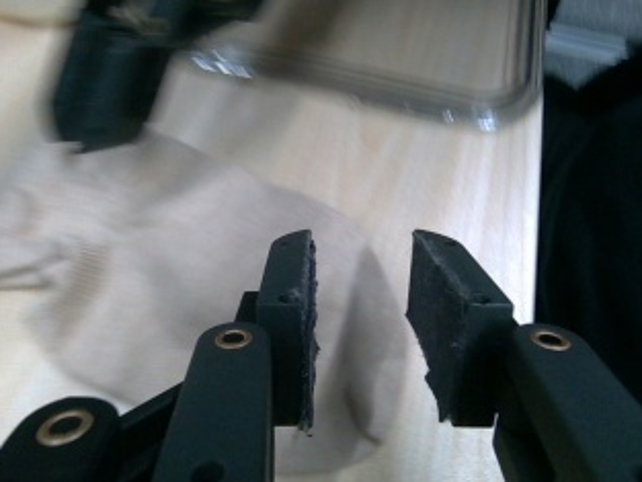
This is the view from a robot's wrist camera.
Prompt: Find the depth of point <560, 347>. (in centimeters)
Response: Estimated at 6.6 centimetres.

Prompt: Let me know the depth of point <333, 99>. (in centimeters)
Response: Around 19.5 centimetres.

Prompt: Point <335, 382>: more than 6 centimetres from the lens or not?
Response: yes

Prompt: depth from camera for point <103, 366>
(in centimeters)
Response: Approximately 14.0 centimetres.

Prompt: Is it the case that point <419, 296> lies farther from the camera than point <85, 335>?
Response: no

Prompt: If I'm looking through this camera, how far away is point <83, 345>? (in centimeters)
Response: I'd estimate 14.2 centimetres.

